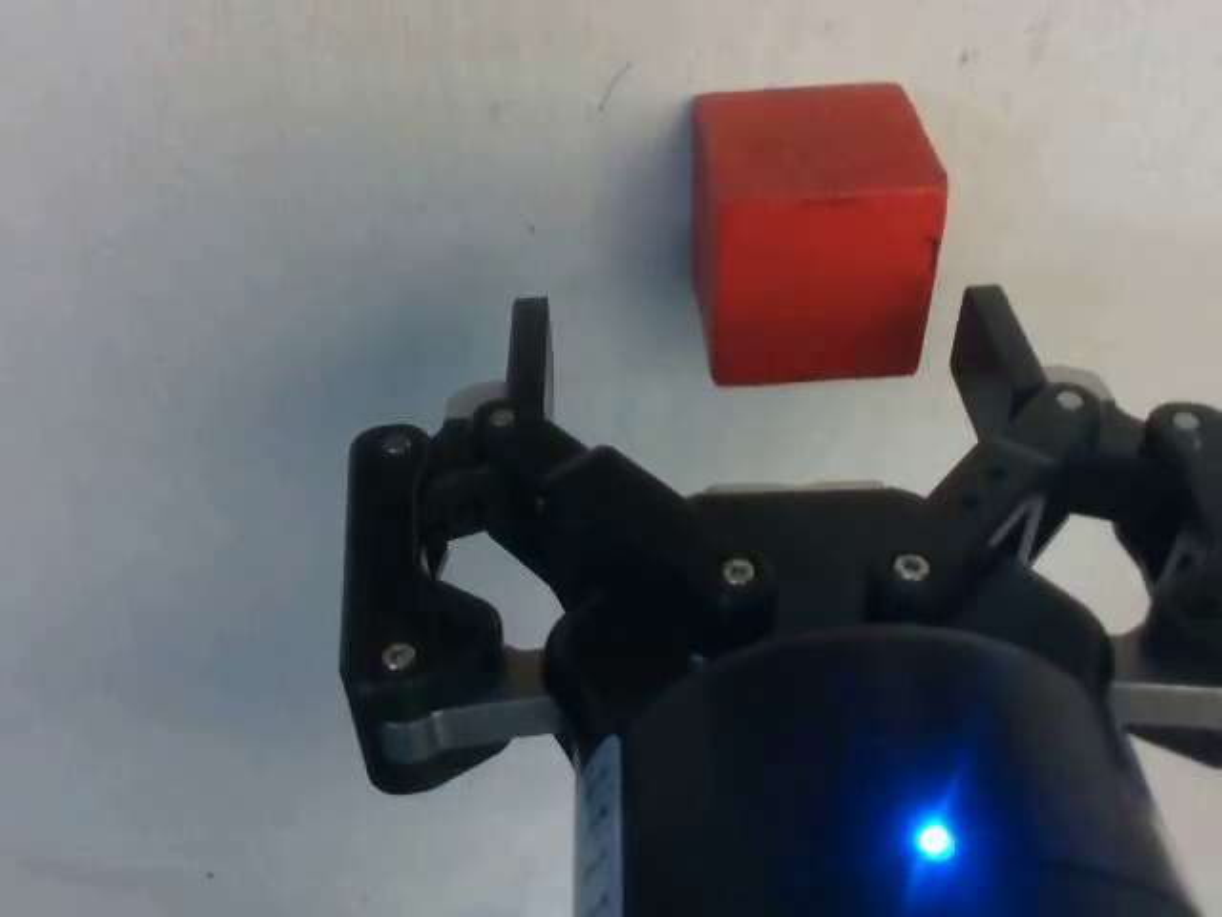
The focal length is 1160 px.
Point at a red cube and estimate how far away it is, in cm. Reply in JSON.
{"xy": [821, 182], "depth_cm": 24.4}
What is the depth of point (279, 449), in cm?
34.5
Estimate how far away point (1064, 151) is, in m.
0.291
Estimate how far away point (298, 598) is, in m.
0.389
